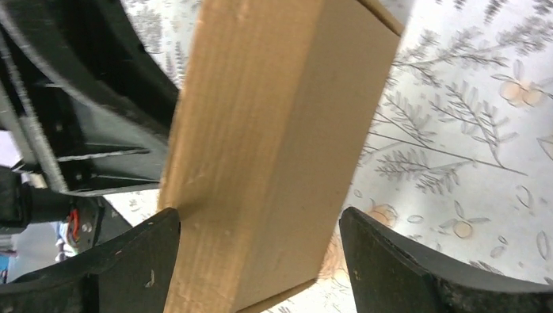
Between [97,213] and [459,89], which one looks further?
[97,213]

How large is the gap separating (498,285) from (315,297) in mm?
202

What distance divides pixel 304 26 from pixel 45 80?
126 millimetres

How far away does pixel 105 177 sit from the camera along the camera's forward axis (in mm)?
190

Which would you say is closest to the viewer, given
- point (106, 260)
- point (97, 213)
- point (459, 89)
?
point (106, 260)

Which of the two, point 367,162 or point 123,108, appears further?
point 367,162

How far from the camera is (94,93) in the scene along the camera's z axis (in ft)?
0.53

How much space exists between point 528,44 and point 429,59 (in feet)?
0.15

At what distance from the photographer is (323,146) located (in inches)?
7.31

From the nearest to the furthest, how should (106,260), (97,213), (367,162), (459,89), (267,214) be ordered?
(106,260) → (267,214) → (459,89) → (367,162) → (97,213)

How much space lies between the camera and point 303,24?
141 millimetres

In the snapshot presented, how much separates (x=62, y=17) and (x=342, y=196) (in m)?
0.19

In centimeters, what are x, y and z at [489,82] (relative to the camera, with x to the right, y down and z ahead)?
(11.3, -3.9, 18.9)

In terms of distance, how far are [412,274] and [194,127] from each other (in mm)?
96

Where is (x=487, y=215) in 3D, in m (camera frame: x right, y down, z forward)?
(0.113, 0.032, 0.186)

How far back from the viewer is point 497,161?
0.604 ft

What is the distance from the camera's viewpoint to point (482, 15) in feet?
0.63

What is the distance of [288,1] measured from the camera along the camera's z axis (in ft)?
0.45

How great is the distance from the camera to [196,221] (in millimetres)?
149

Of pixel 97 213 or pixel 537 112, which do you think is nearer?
pixel 537 112

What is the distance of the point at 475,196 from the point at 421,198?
0.094 ft

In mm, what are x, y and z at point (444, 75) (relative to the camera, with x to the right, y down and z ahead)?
(96, -46, 202)

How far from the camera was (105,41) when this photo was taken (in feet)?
0.63
